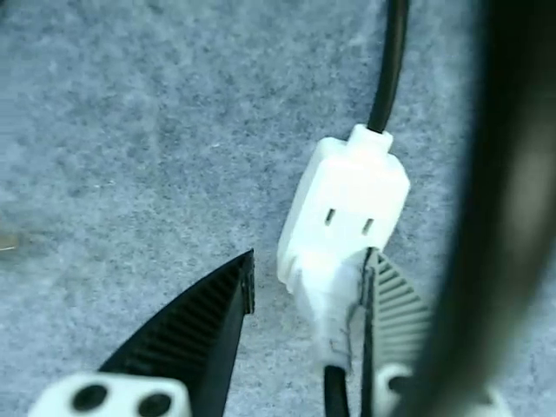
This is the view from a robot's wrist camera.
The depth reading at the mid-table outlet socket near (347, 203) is 123 mm.
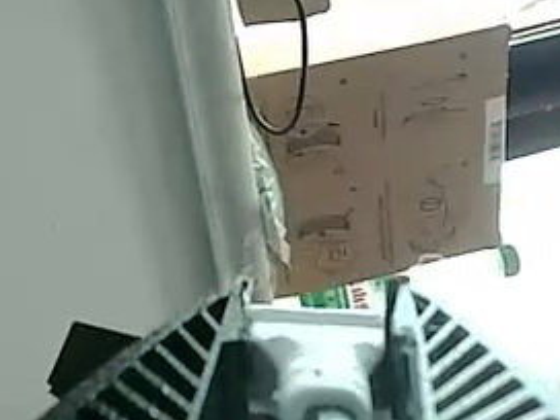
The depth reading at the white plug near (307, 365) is 125 mm.
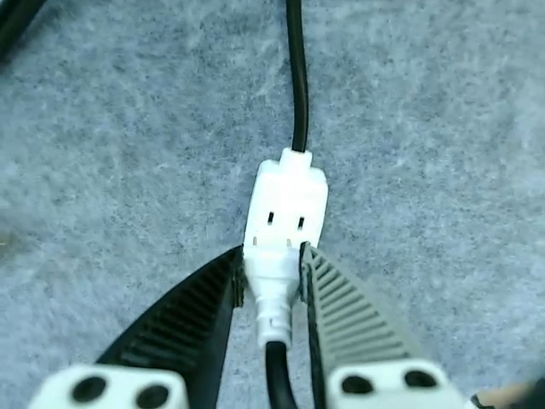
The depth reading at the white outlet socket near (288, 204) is 146 mm.
